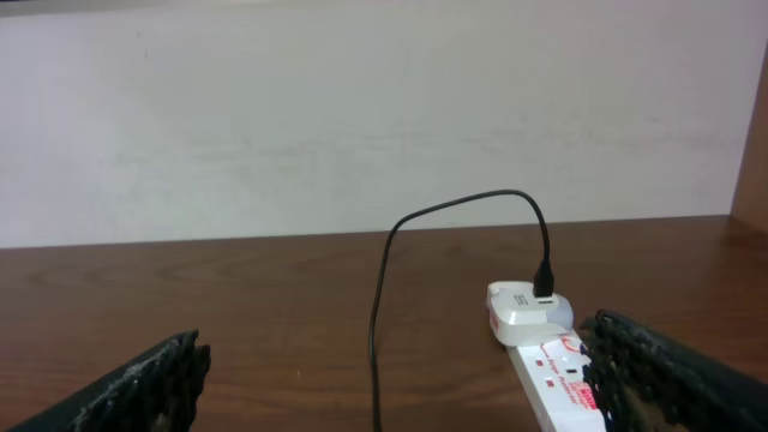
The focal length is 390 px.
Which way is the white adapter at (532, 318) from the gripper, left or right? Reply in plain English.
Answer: For alignment with the white adapter at (532, 318), the direction of travel is right.
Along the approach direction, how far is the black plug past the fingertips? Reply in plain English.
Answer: Moving straight along its axis, the tool tip reaches the level of the black plug after 229 mm.
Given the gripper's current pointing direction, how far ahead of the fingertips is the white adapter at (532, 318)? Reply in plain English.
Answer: The white adapter at (532, 318) lies ahead of the gripper tips, along the gripper axis, by 197 mm.
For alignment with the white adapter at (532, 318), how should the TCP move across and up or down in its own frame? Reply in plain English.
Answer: In gripper coordinates, pointing the fingers straight at the white adapter at (532, 318) calls for a shift of 130 mm right and 150 mm down.
